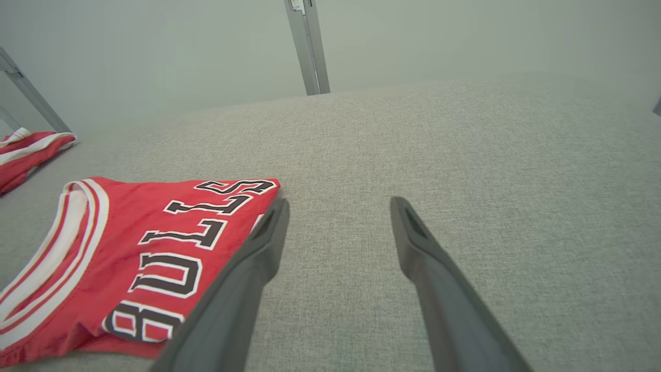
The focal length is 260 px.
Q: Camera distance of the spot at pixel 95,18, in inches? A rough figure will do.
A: The camera is 24 inches from the spot at pixel 95,18.
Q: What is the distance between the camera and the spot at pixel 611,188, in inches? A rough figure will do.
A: 8 inches.
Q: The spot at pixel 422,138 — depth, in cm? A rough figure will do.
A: It's roughly 28 centimeters from the lens.
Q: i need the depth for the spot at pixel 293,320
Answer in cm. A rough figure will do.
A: That's 17 centimeters.
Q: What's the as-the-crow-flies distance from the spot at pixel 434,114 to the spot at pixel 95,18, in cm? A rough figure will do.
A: Best guess: 87 centimeters.
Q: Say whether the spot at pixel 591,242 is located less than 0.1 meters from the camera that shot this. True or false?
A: false
